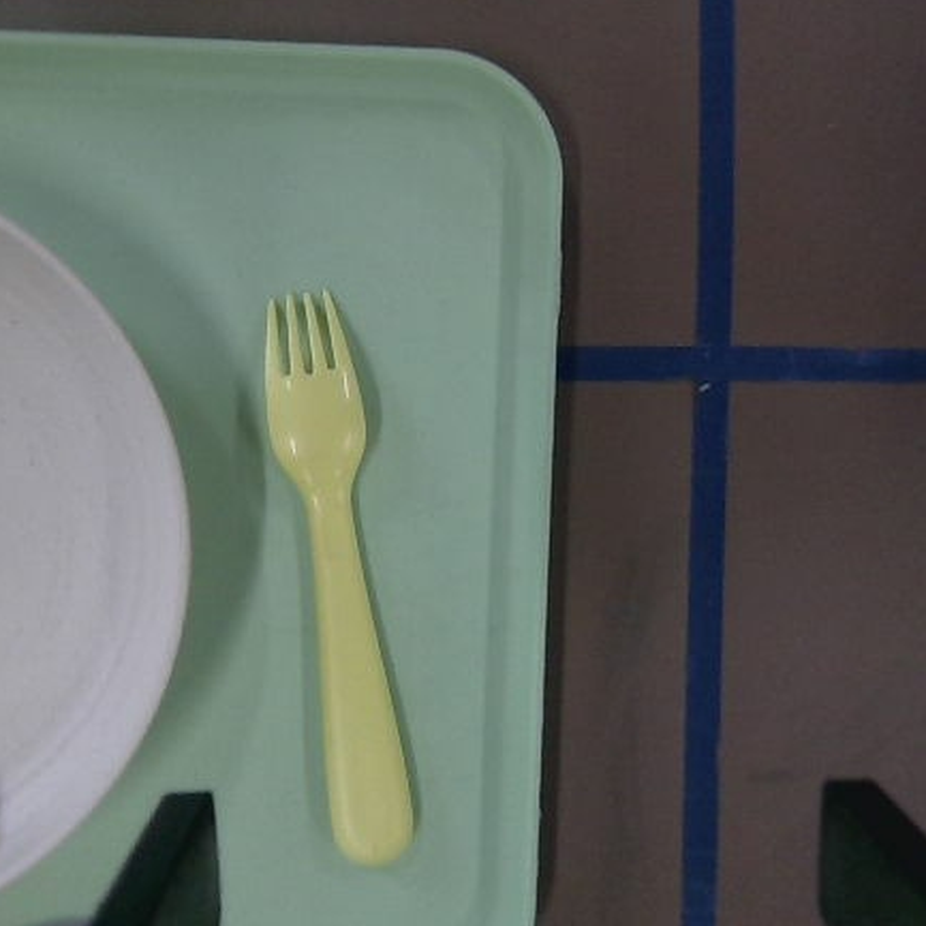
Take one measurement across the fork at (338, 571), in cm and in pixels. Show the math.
Real size ~ 15.3 cm
Edge pixels: (300, 307), (380, 864)
Size in pixels = sqrt((380 - 300)**2 + (864 - 307)**2) = 563 px
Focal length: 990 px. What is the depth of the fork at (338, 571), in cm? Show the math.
Distance = focal length * real size / size in pixels = 990 * 15.3 / 563 = 26.9 cm
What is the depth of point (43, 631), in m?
0.275
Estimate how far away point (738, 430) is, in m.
0.281
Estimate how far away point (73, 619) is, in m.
0.274
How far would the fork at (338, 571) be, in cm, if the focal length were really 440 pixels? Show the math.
Distance = focal length * real size / size in pixels = 440 * 15.3 / 563 = 12.0 cm
